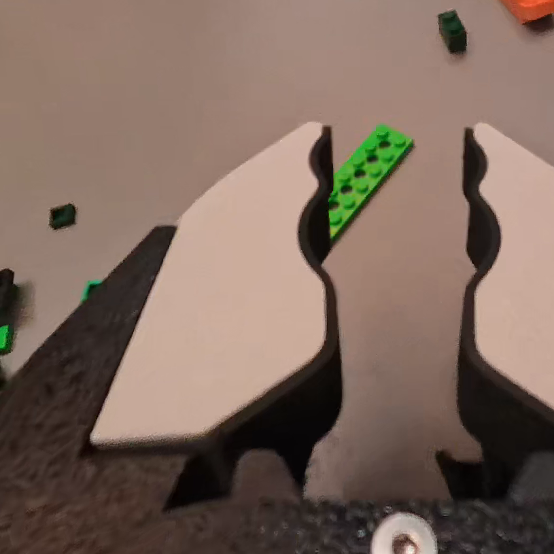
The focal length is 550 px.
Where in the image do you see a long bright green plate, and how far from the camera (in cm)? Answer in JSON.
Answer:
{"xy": [368, 177], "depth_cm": 19.6}

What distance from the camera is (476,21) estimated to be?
21.9 cm

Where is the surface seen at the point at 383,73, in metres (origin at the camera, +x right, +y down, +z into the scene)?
(0.046, -0.088, 0.220)

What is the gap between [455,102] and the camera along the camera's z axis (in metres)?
0.20

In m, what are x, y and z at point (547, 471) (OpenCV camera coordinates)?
(0.030, 0.021, 0.059)

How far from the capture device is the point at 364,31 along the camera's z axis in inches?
9.20

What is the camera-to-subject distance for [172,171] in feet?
0.74

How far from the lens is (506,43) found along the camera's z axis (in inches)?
8.20

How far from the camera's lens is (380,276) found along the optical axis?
0.18 metres

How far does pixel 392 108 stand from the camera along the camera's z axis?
0.21 meters

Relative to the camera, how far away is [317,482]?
16.5 centimetres
